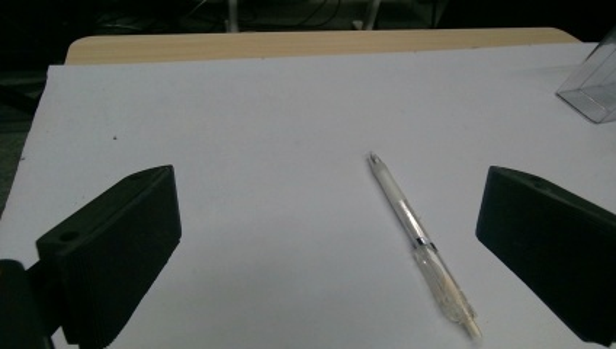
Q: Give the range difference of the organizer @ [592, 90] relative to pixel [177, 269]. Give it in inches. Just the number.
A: 8.5
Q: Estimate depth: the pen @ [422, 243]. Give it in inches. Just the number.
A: 8.5
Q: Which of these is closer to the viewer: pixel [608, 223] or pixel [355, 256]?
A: pixel [608, 223]
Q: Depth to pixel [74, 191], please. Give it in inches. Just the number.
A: 8.3
